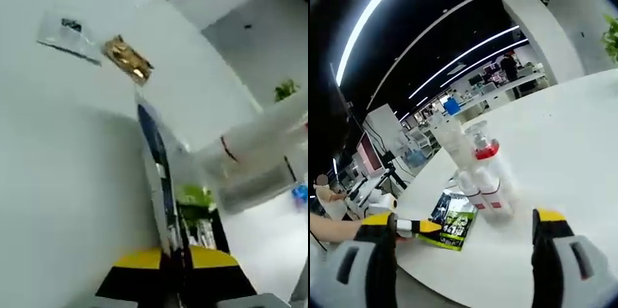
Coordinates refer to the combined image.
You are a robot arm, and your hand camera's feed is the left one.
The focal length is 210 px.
distance from the spot at (15,126) to the gold packet at (127,60)?
Answer: 0.153 metres
distance from the spot at (239,72) to the white packet at (68,35)?
Answer: 2.897 metres
distance from the spot at (33,69) to the spot at (83,255)?
Answer: 0.117 metres
